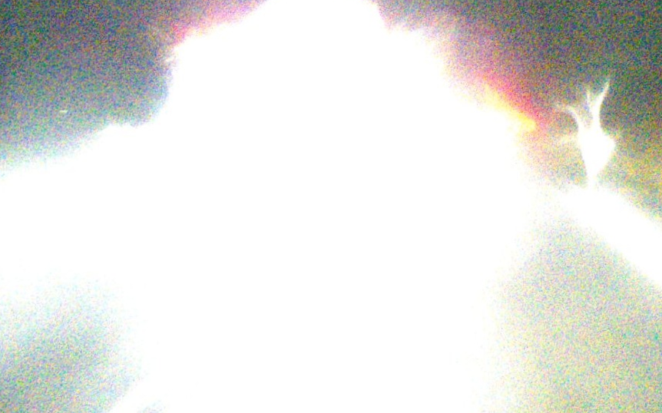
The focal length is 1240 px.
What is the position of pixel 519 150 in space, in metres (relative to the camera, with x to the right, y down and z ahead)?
(4.03, -1.14, 26.30)

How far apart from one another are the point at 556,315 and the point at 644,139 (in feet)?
63.0

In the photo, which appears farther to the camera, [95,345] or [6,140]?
[6,140]

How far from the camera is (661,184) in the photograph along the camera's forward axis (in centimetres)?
1964

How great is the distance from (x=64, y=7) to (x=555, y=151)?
10.9m

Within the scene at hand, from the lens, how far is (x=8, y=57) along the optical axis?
26611 mm

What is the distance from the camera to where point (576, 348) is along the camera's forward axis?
307 inches

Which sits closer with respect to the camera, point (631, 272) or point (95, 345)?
point (95, 345)

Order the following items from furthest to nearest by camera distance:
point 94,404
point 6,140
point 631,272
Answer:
point 6,140 > point 631,272 > point 94,404

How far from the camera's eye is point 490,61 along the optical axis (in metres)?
26.3

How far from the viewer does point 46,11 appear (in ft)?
88.2

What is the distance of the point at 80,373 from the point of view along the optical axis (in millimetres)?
7166

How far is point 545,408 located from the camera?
643cm

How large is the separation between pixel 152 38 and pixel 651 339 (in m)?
37.0

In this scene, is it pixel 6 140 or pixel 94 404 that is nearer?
pixel 94 404

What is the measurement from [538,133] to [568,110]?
3155mm

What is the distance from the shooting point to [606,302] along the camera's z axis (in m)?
9.45

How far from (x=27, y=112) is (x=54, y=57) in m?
1.29

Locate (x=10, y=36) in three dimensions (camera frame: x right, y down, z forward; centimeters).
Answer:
(-666, -342, 2675)

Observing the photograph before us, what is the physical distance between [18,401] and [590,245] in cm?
785

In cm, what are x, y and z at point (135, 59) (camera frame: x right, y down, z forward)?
(-662, -482, 4318)

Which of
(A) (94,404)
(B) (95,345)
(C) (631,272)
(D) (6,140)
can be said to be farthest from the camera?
(D) (6,140)

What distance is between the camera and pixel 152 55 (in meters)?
43.4
